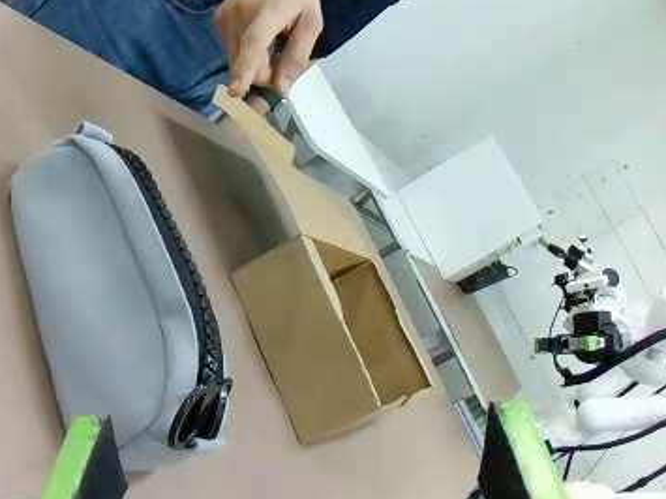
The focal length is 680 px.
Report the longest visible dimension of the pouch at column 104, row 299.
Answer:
20.6 cm.
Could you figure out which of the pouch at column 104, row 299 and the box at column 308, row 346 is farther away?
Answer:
The box.
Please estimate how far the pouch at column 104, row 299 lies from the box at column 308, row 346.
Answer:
29.1 cm.
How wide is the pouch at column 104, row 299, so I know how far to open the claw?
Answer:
10.0 cm.
